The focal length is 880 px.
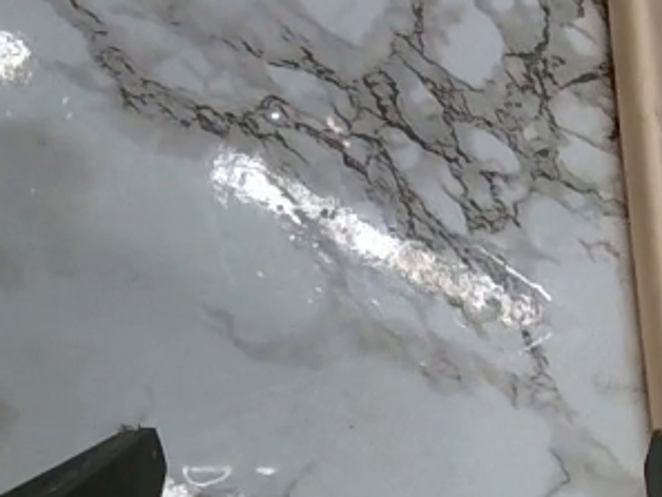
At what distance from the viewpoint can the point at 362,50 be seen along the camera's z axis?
0.809 ft

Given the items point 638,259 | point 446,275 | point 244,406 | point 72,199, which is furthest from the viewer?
point 638,259

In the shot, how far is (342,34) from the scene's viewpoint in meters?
0.244

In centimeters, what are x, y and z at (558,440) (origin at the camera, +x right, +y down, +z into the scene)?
(8.0, 6.8, 29.8)

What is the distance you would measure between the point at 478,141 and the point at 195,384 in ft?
0.361

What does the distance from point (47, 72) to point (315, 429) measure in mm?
119

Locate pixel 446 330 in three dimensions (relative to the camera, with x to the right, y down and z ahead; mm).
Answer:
(37, 26, 272)

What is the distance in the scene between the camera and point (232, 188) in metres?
0.237

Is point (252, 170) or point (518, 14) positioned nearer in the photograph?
point (252, 170)

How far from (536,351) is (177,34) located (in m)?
0.150

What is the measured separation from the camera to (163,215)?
0.757 feet

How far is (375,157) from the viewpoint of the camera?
25.3 cm

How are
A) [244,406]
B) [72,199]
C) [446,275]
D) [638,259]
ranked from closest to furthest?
1. [72,199]
2. [244,406]
3. [446,275]
4. [638,259]

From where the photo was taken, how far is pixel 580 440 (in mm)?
302

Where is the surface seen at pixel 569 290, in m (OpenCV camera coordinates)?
(0.081, 0.014, 0.289)

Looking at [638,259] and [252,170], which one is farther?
[638,259]

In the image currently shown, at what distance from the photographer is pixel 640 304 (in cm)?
30.4

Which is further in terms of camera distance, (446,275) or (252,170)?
(446,275)

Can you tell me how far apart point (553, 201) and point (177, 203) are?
0.122m

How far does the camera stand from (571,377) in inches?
11.65

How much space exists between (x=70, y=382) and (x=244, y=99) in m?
0.085

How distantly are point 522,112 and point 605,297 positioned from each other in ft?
0.241

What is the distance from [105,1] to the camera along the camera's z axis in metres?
0.219
